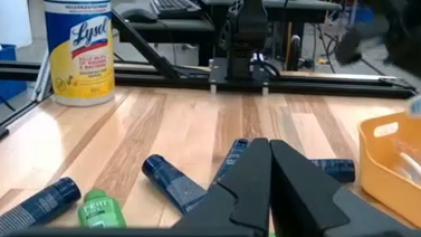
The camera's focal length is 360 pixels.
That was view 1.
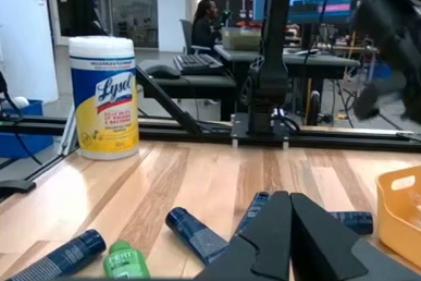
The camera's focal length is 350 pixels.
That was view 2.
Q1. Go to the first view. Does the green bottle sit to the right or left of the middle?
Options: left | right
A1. left

